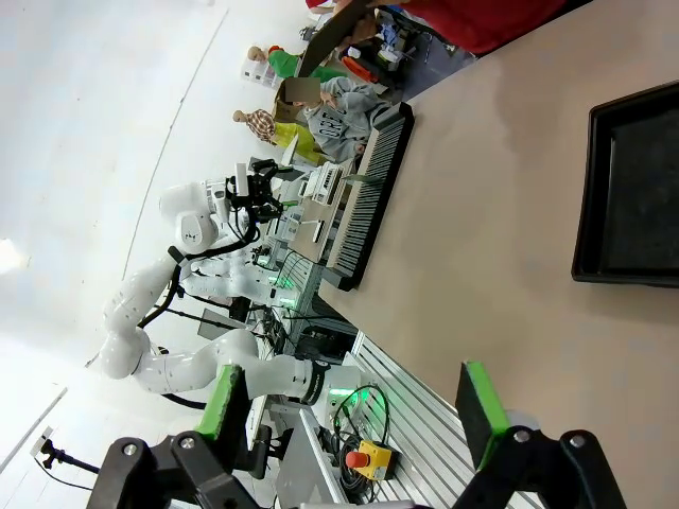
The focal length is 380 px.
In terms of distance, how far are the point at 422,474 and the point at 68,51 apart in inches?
241.32

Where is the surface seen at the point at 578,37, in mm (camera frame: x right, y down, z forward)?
(328, -311, 386)

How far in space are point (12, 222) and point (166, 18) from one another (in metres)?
3.604

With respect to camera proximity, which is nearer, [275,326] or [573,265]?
[573,265]

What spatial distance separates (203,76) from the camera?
14.978 ft

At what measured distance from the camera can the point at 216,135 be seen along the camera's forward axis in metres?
4.801

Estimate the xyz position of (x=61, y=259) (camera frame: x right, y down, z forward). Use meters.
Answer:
(-3.892, -0.052, 4.313)

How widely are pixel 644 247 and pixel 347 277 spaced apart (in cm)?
69.0

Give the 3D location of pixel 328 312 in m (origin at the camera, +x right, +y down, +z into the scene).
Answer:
(-0.074, 0.295, 2.271)

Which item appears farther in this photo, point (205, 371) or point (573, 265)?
point (205, 371)

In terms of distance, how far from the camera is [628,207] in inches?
10.99

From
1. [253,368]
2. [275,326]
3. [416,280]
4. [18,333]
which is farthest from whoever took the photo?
[18,333]

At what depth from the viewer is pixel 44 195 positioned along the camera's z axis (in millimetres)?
4057

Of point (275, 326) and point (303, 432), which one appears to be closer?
point (303, 432)

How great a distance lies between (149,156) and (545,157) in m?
5.190

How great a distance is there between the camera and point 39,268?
421.0 centimetres

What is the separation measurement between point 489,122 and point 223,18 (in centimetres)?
542.8

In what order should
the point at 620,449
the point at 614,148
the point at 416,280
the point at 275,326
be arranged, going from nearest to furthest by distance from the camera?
1. the point at 620,449
2. the point at 614,148
3. the point at 416,280
4. the point at 275,326

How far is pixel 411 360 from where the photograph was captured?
1.935 ft

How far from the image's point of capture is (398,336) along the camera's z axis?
0.649 metres

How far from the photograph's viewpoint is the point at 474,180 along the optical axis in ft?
1.860

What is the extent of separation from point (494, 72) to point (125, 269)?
206.49 inches

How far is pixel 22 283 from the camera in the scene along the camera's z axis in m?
4.140
